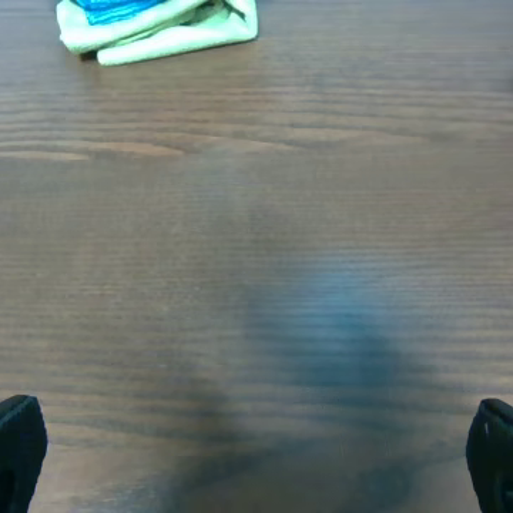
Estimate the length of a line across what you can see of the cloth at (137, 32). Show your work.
Physical size ~ 15.0 cm
Opposite edges: (61, 32), (257, 32)
Size in pixels = 257 - 61 = 196 px
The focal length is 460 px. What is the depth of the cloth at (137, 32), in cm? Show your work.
Distance = focal length * physical size / size in pixels = 460 * 15.0 / 196 = 35.2 cm
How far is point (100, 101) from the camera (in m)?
0.339
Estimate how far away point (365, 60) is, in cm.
36.1
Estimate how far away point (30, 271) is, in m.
0.252
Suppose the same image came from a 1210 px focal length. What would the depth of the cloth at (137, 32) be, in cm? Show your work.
Distance = focal length * physical size / size in pixels = 1210 * 15.0 / 196 = 92.6 cm
